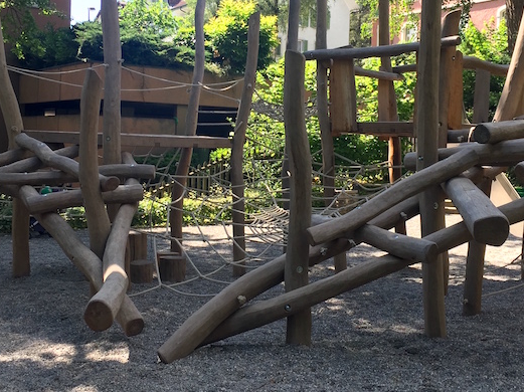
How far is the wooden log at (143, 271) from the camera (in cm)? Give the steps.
Opposite edges: (129, 270), (154, 270)
Real span ~ 24.6 cm
Span in pixels = 154 - 129 = 25 px
Focal length ~ 770 px
Depth = focal length * real span / span in pixels = 770 * 24.6 / 25 = 757.7 cm
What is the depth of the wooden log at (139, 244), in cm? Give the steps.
Opposite edges: (137, 231), (137, 260)
Real span ~ 29.9 cm
Span in pixels = 260 - 231 = 29 px
Depth = focal length * real span / span in pixels = 770 * 29.9 / 29 = 793.9 cm
